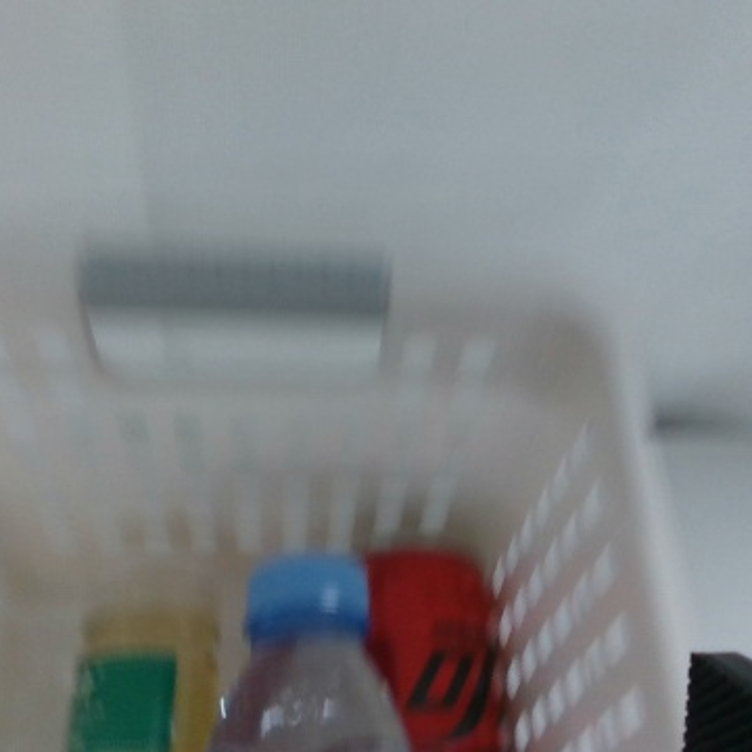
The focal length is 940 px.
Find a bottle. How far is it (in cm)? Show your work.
Pixel: (145, 696)
Edges: (80, 659), (213, 663)
Span in pixels = √((213 - 80)² + (663 - 659)²) = 133 px
Actual span ≈ 4.3 cm
Distance = focal length × actual span / span in pixels = 940 × 4.3 / 133 = 30.4 cm
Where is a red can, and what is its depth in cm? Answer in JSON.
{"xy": [429, 640], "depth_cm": 31.0}
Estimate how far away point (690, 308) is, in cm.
31.8
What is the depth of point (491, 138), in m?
0.24
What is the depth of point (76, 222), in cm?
26.3
